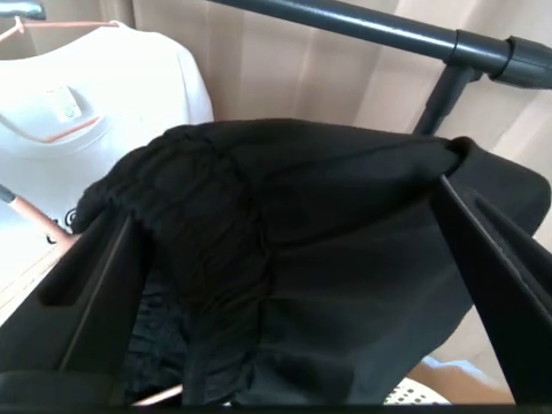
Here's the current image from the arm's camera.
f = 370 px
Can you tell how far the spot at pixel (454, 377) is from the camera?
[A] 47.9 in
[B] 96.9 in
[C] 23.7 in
[A] 47.9 in
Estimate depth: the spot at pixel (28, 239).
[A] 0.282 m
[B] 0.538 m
[B] 0.538 m
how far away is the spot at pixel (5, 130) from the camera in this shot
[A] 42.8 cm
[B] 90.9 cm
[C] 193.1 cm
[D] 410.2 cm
[A] 42.8 cm
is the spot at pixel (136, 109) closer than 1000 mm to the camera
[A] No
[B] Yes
[B] Yes
